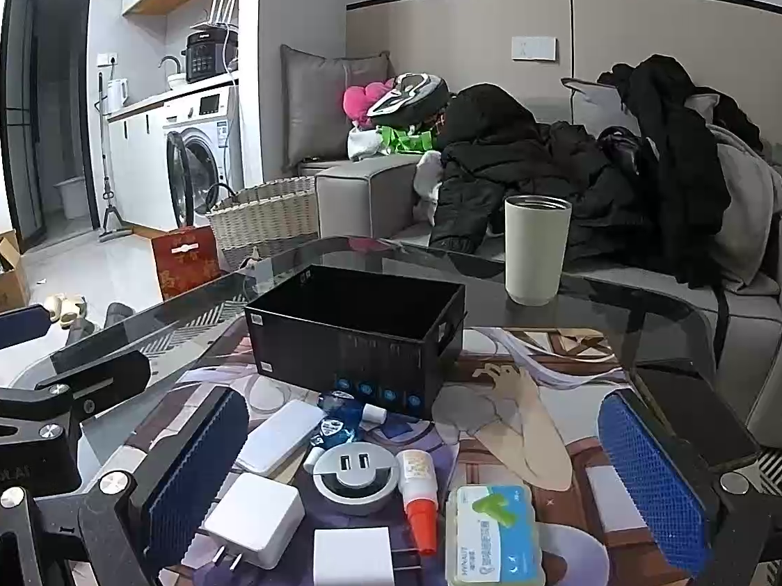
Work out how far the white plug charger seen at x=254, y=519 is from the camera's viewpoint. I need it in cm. Around 21.2 centimetres.
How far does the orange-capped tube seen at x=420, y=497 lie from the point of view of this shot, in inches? Around 9.5 inches.
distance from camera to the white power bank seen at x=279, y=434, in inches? Around 12.1 inches.
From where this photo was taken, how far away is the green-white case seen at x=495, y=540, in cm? Around 20.9 centimetres.
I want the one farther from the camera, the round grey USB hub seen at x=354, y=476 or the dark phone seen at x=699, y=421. The dark phone.
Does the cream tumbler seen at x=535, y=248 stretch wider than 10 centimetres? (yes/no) No.
